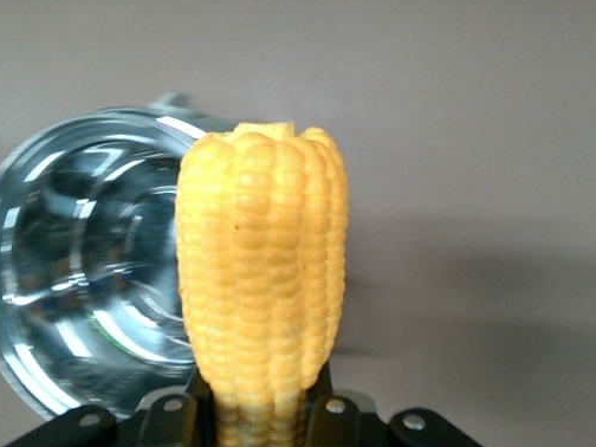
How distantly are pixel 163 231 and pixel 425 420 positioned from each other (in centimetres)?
33.0

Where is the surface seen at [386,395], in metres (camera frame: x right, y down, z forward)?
(0.080, 0.156, 0.422)

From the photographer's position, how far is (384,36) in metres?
0.390

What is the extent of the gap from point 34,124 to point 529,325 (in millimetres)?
525

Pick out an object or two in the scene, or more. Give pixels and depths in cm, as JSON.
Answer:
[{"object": "cob", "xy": [264, 273], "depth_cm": 11.4}]

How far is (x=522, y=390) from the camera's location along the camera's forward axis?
393mm

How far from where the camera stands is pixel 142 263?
40.3 centimetres

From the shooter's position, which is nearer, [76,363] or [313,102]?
[76,363]

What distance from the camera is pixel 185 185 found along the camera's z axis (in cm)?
11.3

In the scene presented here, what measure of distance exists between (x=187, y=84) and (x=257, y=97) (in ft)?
0.240

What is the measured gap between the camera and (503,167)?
378 millimetres

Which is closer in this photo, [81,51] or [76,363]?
[76,363]

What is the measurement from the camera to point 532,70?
36.5cm

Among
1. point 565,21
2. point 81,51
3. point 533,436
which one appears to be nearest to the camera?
point 565,21

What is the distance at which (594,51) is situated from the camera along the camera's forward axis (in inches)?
13.89

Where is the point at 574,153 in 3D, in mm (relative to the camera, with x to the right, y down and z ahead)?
(222, -57, 364)

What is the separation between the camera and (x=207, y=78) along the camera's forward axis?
43.3 cm

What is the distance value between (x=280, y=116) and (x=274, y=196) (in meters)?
0.324
